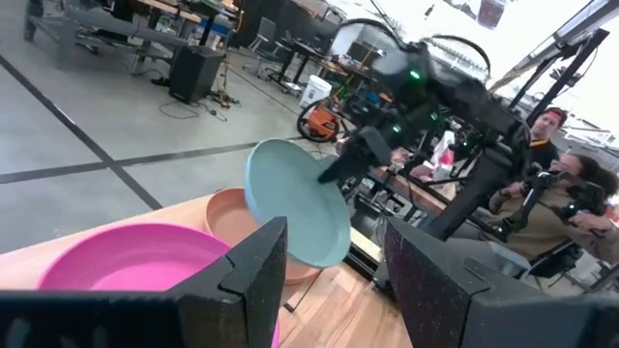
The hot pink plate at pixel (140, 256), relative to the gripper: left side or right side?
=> Left.
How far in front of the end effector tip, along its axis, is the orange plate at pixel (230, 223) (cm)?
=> 30.1 cm.
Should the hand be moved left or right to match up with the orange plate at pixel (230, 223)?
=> Left.
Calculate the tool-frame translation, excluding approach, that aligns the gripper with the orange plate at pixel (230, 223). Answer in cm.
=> 12.7 cm left, then 16.1 cm down.
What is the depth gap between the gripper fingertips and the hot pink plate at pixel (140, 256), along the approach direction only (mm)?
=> 171 mm.
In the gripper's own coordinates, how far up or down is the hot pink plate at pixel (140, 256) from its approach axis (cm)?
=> 12.8 cm down.
